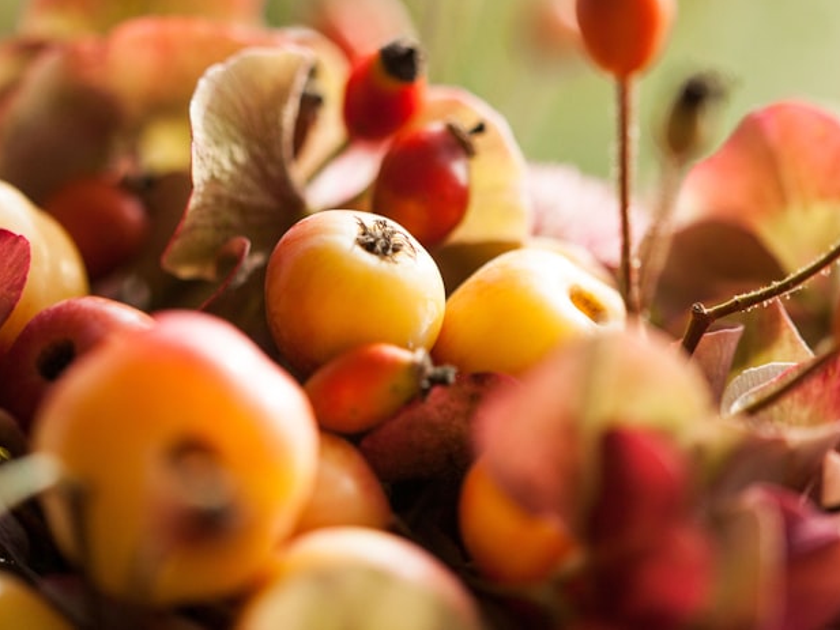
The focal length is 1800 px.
less depth (the yellow crabapple at <523, 312> vs the orange crabapple at <176, 460>): The orange crabapple.
the point at <180, 63> distance from lens: 22.4 cm.
measured depth of the point at <240, 275>: 20.0 cm.
measured depth of the point at <421, 290>: 18.7 cm.
estimated depth of the point at <390, 100>: 21.0 cm.
